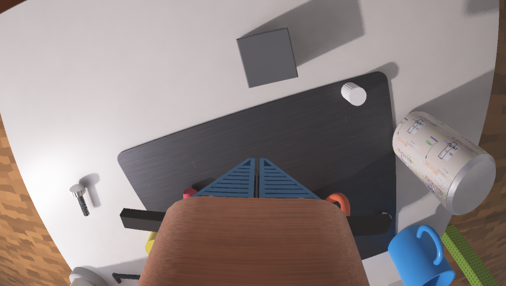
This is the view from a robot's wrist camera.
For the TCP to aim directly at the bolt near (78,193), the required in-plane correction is 24.5 centimeters to the left and 11.5 centimeters down.
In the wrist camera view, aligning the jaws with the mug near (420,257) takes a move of 23.5 centimeters to the right and 19.7 centimeters down.
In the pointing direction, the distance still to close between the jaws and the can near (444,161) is 3.9 centimeters.
